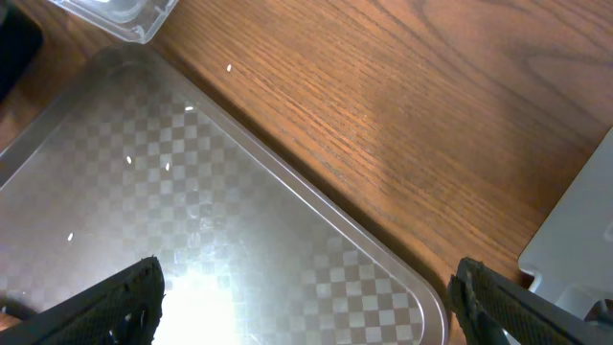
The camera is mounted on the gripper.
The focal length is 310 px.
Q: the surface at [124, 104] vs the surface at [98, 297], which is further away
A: the surface at [124, 104]
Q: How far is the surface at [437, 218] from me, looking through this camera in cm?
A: 26.8 cm
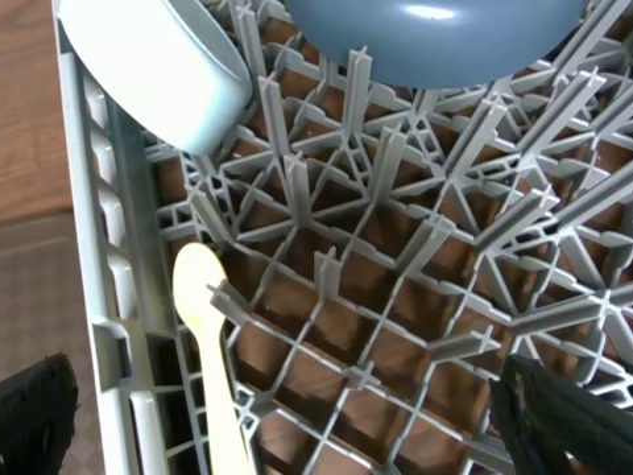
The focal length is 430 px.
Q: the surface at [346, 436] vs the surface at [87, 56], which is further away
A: the surface at [346, 436]
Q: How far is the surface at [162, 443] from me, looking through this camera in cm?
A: 19.9 cm
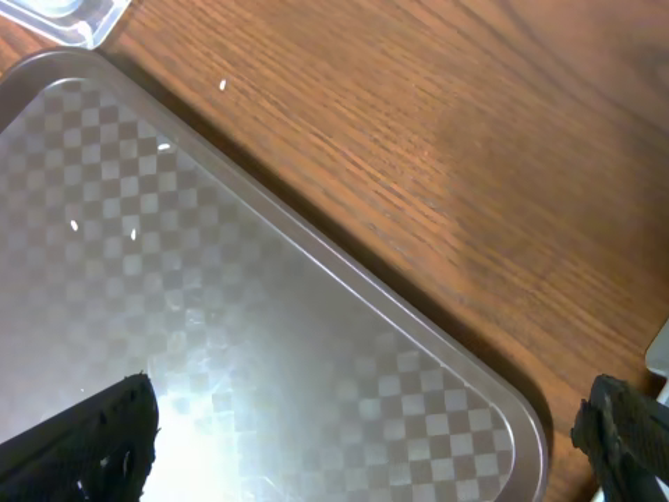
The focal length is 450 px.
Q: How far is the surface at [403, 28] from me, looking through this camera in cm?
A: 29.3 cm
